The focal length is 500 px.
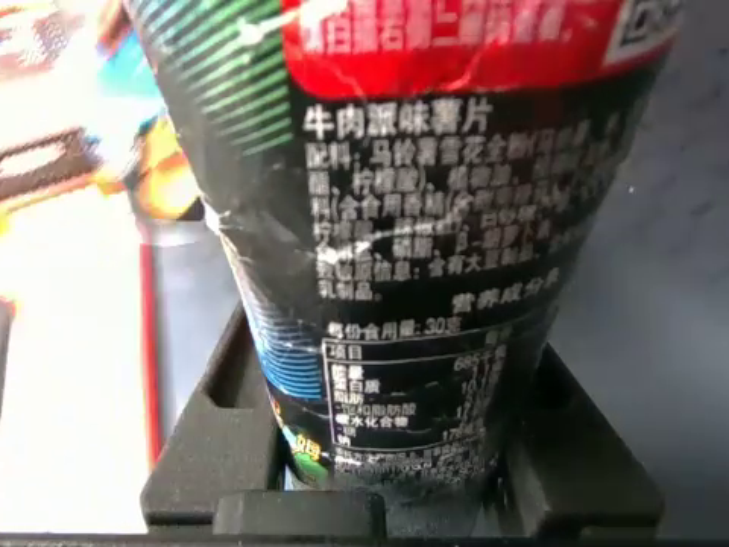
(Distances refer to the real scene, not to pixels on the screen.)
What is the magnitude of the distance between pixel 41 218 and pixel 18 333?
0.710 feet

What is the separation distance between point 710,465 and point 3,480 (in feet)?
1.459

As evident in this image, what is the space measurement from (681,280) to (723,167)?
0.066 metres

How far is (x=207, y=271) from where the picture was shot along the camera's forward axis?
31.1 cm

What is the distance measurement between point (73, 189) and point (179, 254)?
409mm

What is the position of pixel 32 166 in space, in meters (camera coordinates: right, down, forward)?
(-0.415, -0.134, 0.596)

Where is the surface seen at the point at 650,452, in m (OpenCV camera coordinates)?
(0.127, 0.079, 0.226)

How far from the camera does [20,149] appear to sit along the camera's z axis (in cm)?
58.2

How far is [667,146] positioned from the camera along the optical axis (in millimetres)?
289

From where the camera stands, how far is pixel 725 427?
0.230 m

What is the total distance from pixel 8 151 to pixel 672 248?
2.250 ft

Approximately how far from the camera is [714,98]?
0.846 feet

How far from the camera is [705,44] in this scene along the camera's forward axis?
25.6cm

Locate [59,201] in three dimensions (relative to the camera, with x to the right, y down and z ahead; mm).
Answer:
(-396, -94, 622)

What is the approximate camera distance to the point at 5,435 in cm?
37.9

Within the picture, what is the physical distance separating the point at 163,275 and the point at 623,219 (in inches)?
11.73

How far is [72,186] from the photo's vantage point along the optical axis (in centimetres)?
62.6

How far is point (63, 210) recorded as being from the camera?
615mm
